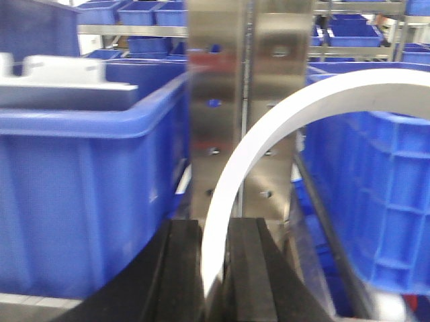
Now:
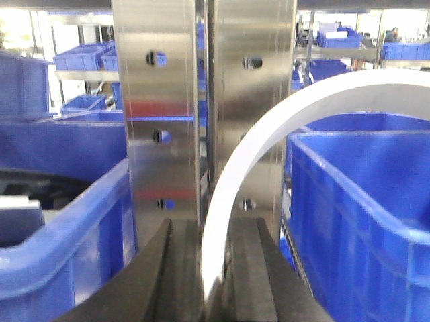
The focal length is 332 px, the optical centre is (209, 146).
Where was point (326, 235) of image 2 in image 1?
[335, 152]
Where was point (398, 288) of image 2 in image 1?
[386, 167]
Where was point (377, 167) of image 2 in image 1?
hidden
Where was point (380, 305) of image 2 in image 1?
[373, 186]
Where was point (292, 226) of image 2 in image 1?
[305, 156]
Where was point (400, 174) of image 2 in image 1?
hidden
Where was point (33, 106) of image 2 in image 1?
[65, 53]
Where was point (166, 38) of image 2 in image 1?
out of view
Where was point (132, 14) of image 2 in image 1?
out of view
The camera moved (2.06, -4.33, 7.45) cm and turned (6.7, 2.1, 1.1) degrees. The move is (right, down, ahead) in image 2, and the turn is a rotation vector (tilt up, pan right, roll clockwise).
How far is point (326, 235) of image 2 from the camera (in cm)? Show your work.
In image 1: (335, 152)
Lens distortion: small
With the camera's turn undone = (335, 152) rotated by (-6.7, -2.1, -1.1) degrees = (323, 188)
Parallax in y = 188 - 235 = -47 px
Pixels from centre = 188 - 146 = 42 px
Depth = (focal length · move down - pixels from centre · move ahead) / parallax = (332 · (-4.33) - 42 · 7.45) / (-47) = (-1437.56 - 312.9) / (-47) = -1750.46 / (-47) = 37.2 cm
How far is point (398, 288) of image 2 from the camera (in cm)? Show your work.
In image 1: (386, 167)
Lens distortion: small
With the camera's turn undone = (386, 167) rotated by (-6.7, -2.1, -1.1) degrees = (374, 202)
Parallax in y = 202 - 288 = -86 px
Pixels from centre = 202 - 146 = 56 px
Depth = (focal length · move down - pixels from centre · move ahead) / parallax = (332 · (-4.33) - 56 · 7.45) / (-86) = (-1437.56 - 417.2) / (-86) = -1854.76 / (-86) = 21.6 cm
